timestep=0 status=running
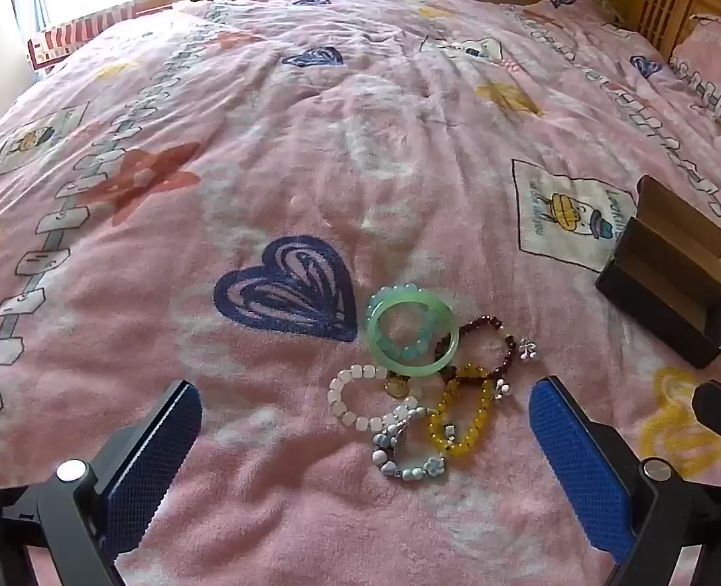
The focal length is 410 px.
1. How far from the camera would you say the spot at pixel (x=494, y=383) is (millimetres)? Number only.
307
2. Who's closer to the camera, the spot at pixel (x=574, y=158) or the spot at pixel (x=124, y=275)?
spot at pixel (x=124, y=275)
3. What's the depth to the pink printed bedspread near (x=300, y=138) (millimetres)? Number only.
504
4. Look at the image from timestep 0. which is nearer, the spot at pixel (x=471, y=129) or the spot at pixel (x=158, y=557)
spot at pixel (x=158, y=557)
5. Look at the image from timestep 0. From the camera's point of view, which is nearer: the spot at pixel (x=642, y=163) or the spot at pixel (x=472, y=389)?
spot at pixel (x=472, y=389)
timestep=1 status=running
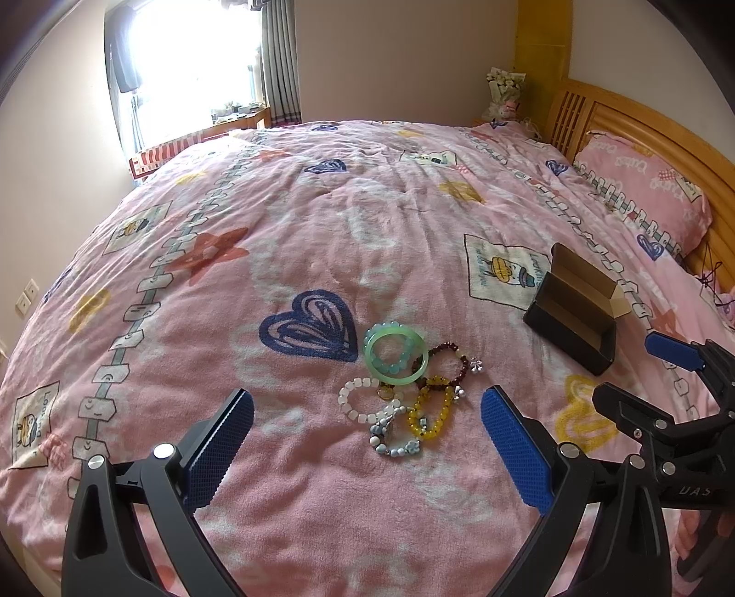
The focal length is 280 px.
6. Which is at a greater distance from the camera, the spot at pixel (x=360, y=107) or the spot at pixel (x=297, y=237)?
spot at pixel (x=360, y=107)
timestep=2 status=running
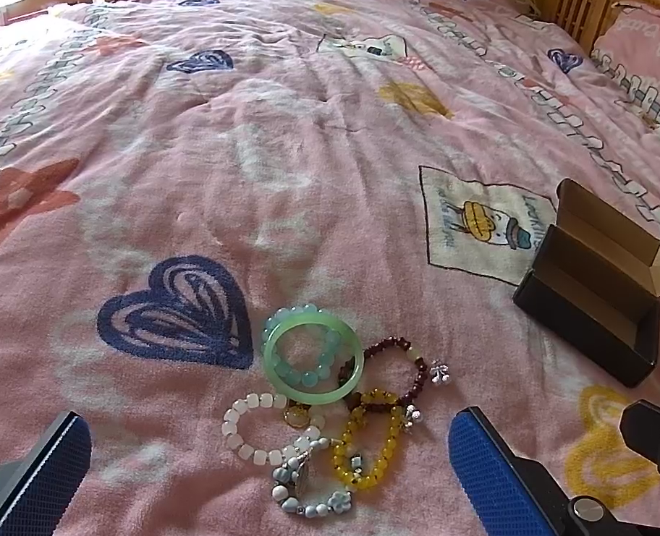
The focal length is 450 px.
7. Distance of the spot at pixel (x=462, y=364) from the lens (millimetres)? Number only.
339
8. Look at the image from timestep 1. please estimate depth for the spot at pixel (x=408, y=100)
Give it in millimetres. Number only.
1470
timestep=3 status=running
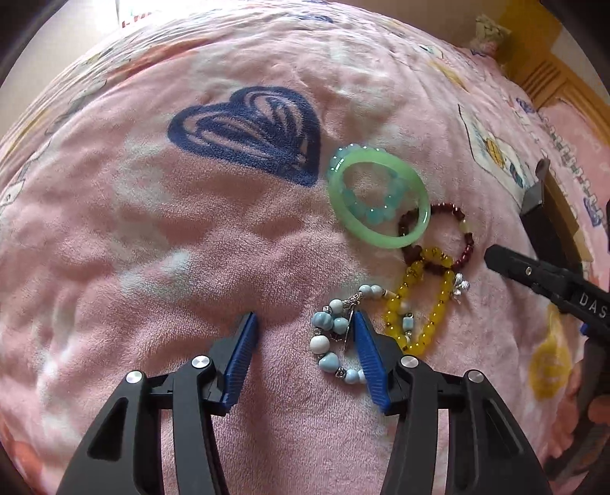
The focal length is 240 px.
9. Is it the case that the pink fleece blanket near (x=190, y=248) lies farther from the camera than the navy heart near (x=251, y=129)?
No.
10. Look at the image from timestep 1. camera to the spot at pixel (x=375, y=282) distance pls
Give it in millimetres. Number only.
403
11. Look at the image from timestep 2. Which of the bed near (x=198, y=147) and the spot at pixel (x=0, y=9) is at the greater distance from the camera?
spot at pixel (x=0, y=9)
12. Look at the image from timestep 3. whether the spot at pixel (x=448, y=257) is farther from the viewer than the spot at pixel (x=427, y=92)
No.
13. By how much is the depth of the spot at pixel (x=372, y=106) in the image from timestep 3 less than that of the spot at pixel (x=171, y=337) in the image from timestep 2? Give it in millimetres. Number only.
138
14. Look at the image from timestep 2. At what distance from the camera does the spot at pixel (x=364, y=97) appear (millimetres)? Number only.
652
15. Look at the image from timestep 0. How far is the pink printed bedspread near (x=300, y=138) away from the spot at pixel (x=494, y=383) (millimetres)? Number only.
385
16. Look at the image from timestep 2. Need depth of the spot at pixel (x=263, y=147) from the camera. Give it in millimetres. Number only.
519
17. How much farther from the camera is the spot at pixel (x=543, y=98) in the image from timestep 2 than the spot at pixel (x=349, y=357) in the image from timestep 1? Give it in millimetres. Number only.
426
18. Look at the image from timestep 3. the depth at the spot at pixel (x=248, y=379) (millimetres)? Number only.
102
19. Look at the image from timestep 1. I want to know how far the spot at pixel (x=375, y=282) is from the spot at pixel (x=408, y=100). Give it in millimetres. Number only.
1777
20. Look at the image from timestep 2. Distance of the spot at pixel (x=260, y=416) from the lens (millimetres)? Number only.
296
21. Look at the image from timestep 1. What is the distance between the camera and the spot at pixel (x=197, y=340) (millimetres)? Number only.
327
